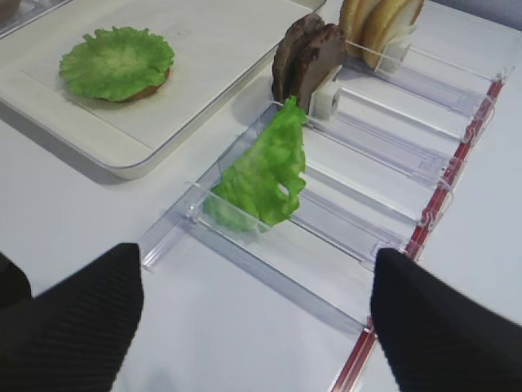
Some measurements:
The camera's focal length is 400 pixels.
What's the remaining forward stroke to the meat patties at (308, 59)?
0.243 m
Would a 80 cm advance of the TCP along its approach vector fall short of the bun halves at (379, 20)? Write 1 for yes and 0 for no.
0
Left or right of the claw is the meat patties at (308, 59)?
right
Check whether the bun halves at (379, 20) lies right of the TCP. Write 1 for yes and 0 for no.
1
